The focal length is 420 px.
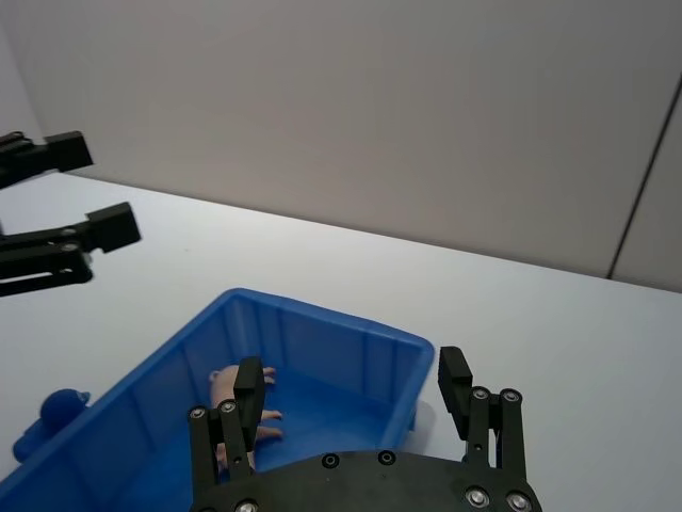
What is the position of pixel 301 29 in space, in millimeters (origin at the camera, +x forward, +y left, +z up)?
(492, 45, 268)

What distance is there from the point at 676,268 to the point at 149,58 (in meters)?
0.713

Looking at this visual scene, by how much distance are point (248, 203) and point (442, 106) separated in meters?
0.329

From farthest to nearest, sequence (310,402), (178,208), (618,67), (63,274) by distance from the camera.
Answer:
1. (178,208)
2. (618,67)
3. (310,402)
4. (63,274)

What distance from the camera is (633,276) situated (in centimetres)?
46.9

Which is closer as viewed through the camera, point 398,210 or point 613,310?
point 613,310

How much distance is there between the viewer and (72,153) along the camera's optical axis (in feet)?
0.749

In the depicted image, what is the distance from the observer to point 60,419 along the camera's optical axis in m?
0.293

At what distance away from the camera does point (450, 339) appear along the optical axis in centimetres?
40.5

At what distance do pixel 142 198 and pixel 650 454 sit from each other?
2.334 feet

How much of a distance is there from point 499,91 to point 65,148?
15.69 inches

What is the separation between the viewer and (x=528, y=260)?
514 millimetres

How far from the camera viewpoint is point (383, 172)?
53.8cm

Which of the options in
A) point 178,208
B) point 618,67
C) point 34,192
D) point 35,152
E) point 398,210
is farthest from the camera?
point 34,192

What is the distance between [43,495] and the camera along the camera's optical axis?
0.739ft

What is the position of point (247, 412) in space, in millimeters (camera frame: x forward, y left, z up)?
(143, 31, -53)

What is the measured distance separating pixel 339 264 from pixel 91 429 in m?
0.324

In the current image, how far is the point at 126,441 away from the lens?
27.3 centimetres

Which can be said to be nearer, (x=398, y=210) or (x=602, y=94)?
(x=602, y=94)

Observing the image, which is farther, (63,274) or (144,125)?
(144,125)

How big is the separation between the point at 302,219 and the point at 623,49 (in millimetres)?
422

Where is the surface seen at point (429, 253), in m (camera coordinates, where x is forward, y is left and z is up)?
(0.532, -0.115, 0.004)

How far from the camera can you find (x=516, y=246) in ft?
1.682
